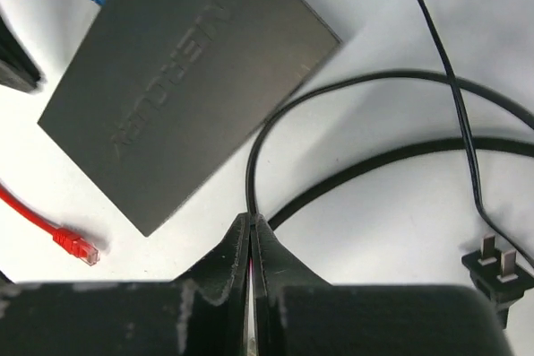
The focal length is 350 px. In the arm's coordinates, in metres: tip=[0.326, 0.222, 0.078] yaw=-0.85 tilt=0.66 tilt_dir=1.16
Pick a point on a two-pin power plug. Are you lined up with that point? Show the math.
Two-pin power plug: pixel (499, 272)
Spot straight below the gripper: (282, 181)
Gap right in the picture ≈ 0.113 m
Gap up in the picture ≈ -0.035 m
Picture right, in the arm's axes = (cos(yaw), sin(yaw)) = (cos(-0.85), sin(-0.85)) = (0.660, -0.751)
Picture up, in the arm's axes = (-sin(yaw), cos(yaw)) = (0.751, 0.660)
Move = gap right · picture right + gap up · picture up = 0.113 · (0.660, -0.751) + (-0.035) · (0.751, 0.660) = (0.048, -0.108) m
Target = tip + move = (0.326, 0.222) + (0.048, -0.108) = (0.374, 0.114) m
Distance to move = √(0.048² + (-0.108)²) = 0.118 m
Lined up (within 0.02 m)? 0.118 ≥ 0.02, so no
